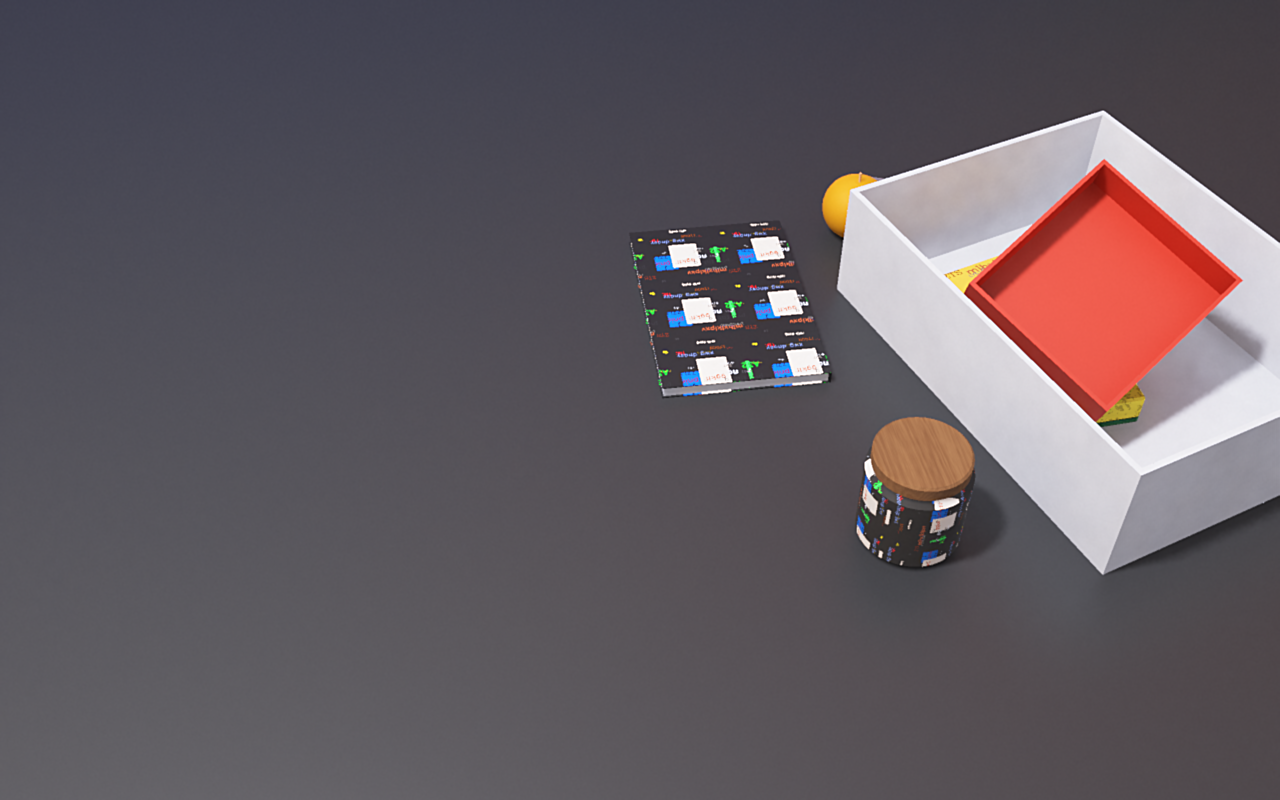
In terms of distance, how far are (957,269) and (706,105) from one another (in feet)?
1.367

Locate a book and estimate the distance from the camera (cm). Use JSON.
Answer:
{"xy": [726, 310], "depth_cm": 132.5}

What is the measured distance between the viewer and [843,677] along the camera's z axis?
1.044 m

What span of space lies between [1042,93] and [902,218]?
0.405 metres

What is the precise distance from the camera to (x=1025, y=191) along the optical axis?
139.7 cm

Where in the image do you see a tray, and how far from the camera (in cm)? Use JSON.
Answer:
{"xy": [1101, 289], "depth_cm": 123.0}

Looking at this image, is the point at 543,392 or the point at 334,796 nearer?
the point at 334,796

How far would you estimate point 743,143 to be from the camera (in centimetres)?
154.7

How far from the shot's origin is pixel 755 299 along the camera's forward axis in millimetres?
1336

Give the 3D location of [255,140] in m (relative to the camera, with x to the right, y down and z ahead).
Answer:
(-0.433, -0.292, 1.549)

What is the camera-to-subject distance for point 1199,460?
41.72 inches

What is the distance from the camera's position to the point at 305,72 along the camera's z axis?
1.651 metres

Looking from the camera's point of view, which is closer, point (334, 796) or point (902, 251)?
point (334, 796)

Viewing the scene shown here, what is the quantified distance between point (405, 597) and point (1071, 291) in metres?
0.641

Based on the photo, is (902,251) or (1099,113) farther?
(1099,113)

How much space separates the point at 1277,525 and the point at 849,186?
0.512m

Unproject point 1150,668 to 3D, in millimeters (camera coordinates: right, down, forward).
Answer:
(390, 205, 1051)

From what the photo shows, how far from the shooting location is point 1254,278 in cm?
126.1

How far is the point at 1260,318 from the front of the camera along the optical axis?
1.270m
